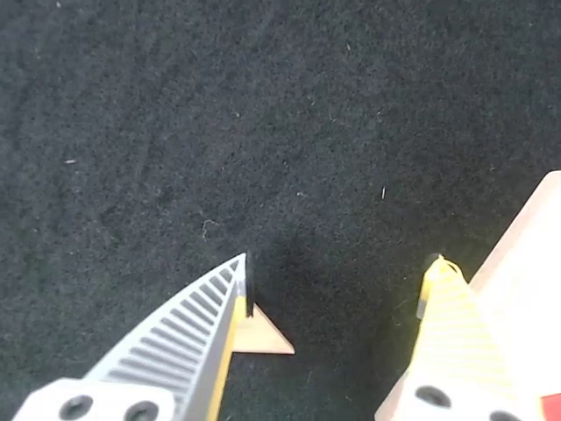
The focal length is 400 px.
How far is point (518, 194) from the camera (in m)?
0.157
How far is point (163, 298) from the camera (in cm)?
14.4
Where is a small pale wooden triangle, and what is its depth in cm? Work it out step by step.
Location: (258, 337)
Endpoints: (263, 353), (264, 315)
Apparent span = √((264 - 263)² + (353 - 315)²) = 38 px
Actual span ≈ 1.4 cm
Distance from the camera = focal length × actual span / apparent span = 400 × 1.4 / 38 = 14.7 cm
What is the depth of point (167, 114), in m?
0.141
